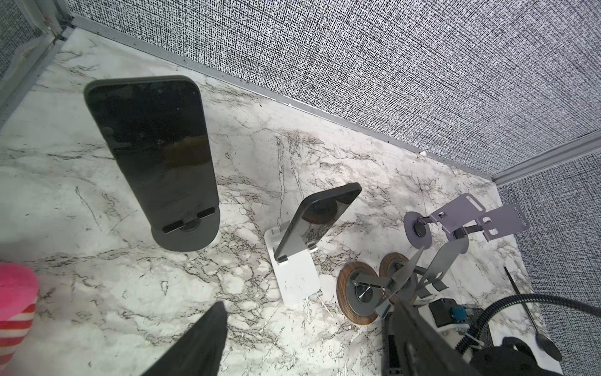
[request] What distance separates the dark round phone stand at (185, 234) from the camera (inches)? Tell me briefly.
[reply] Maybe 11 in.
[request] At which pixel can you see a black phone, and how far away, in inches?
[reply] (156, 146), 7 in
